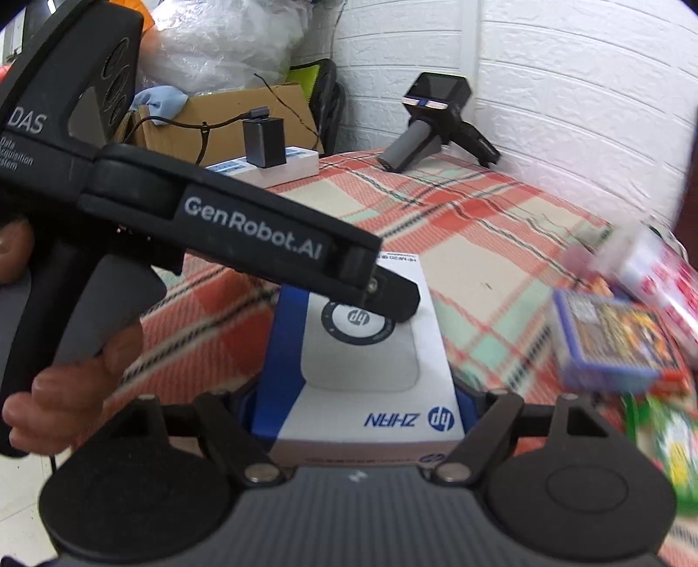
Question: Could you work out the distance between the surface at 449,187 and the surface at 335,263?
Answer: ~32.9 centimetres.

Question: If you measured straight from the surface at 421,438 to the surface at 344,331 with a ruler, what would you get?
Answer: ~5.2 centimetres.

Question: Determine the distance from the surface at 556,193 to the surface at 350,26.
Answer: ~56.2 centimetres.

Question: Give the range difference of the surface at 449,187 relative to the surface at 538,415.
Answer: ~28.4 centimetres.

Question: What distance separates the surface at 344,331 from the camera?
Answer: ~12.6 centimetres.

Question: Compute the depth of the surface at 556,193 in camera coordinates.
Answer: ~42.1 centimetres.

